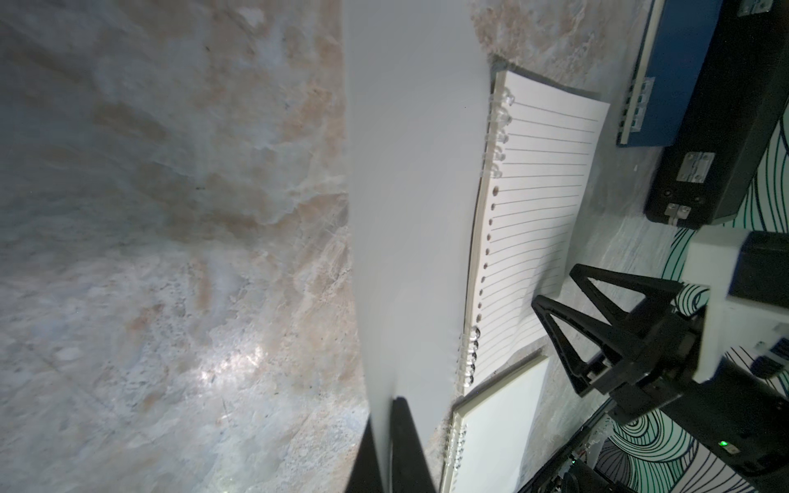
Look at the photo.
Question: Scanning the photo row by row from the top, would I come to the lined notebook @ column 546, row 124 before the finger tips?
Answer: Yes.

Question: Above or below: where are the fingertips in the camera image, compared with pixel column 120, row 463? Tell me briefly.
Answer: The fingertips appear above pixel column 120, row 463 in the camera image.

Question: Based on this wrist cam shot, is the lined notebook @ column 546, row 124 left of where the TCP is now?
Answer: no

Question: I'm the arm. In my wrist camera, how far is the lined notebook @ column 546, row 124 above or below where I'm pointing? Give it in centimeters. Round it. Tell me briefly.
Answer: Nudge it 7 cm up.

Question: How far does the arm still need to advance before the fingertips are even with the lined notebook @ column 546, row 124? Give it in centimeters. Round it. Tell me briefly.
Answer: Roughly 15 cm.

